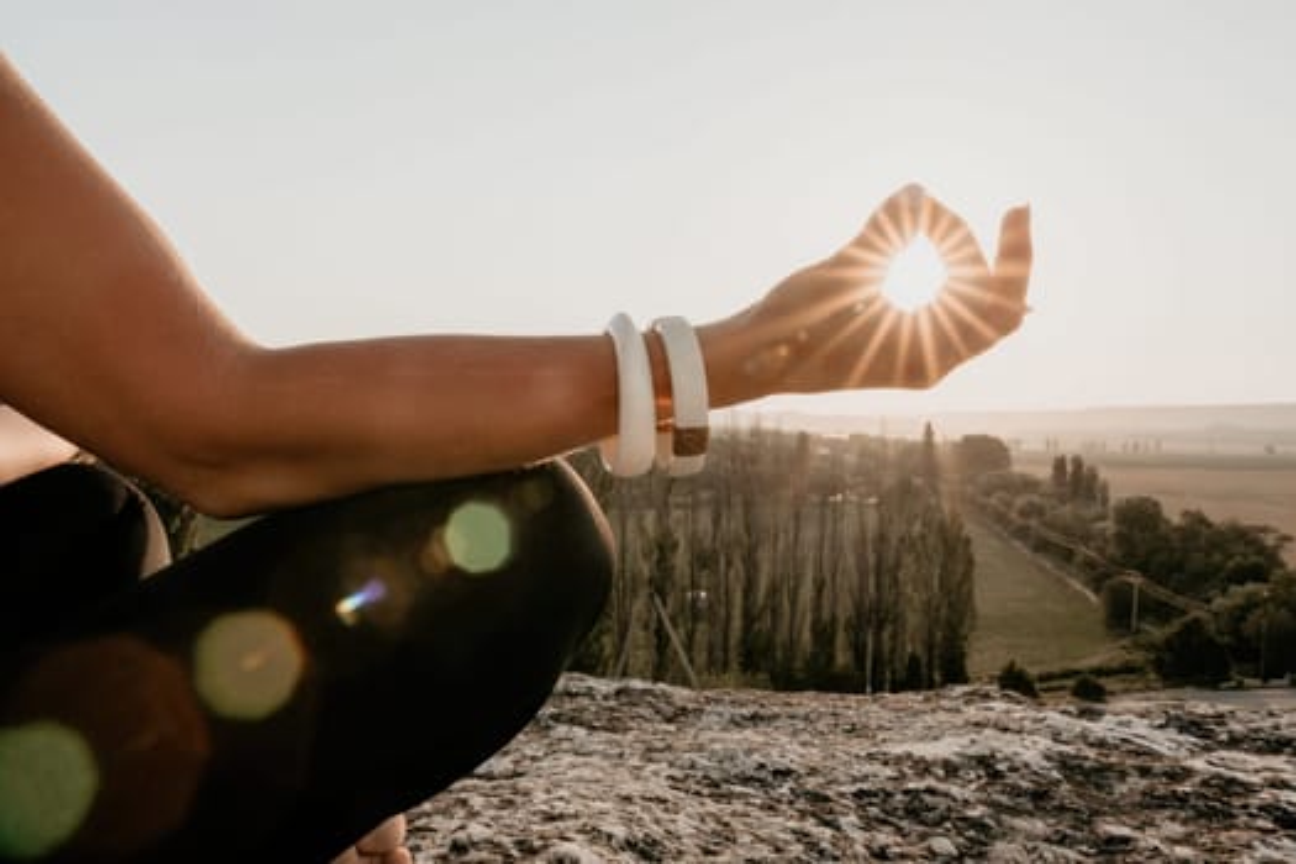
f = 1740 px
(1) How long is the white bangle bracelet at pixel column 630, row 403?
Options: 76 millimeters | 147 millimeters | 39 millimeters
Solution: 76 millimeters
